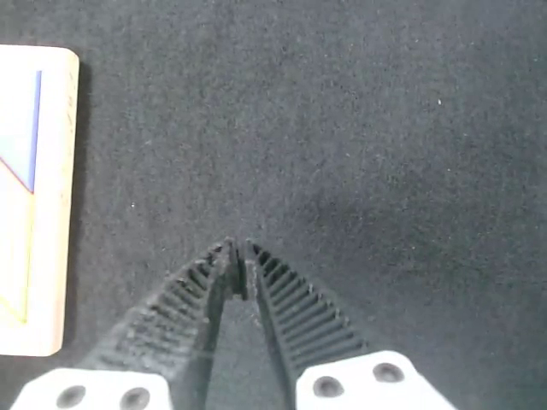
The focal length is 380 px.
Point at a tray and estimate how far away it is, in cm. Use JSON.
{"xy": [51, 196], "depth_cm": 15.1}
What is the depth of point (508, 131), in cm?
16.3
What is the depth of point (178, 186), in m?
0.159
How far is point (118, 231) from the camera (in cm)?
15.7
